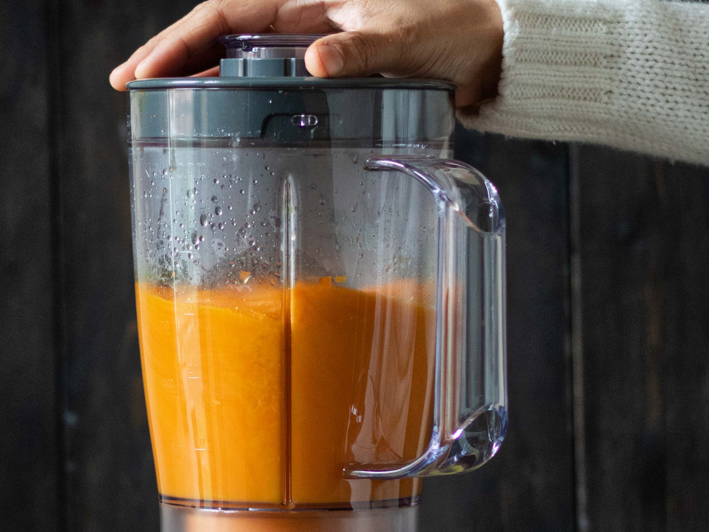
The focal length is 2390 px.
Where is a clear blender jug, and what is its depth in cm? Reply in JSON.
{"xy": [306, 335], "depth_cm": 104.0}
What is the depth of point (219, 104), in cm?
103.4
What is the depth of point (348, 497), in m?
1.055
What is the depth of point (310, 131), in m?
1.035
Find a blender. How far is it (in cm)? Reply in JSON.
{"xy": [278, 517], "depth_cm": 105.0}
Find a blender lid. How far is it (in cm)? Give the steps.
Pixel: (288, 101)
Edges: (128, 91), (452, 107)
Size in pixels = sqrt((452 - 128)^2 + (107 - 91)^2) = 324 px
Physical size: about 14.1 cm
Depth = focal length * physical size / size in pixels = 2390 * 14.1 / 324 = 104.0 cm
